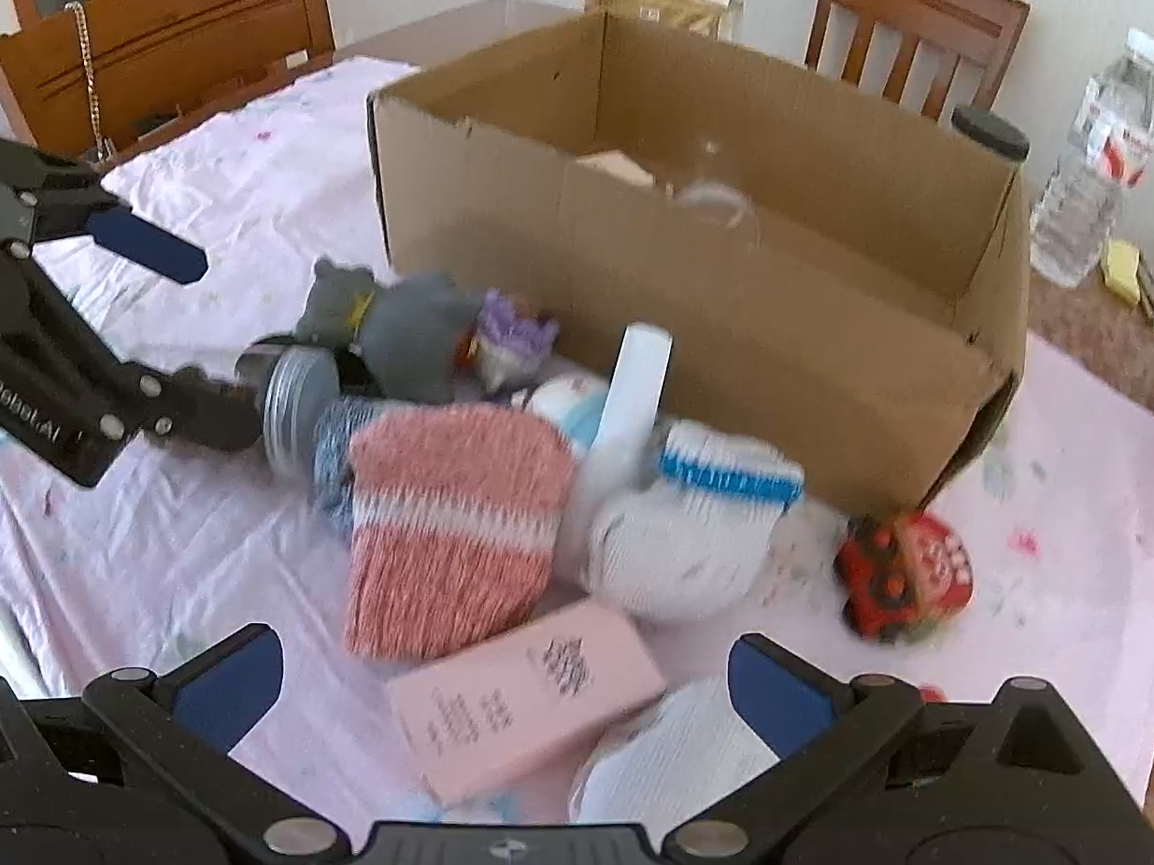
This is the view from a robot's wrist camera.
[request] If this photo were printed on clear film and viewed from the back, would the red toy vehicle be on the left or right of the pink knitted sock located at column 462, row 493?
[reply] Left
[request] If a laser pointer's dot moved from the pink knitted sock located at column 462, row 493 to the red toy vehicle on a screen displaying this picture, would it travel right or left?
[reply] Right
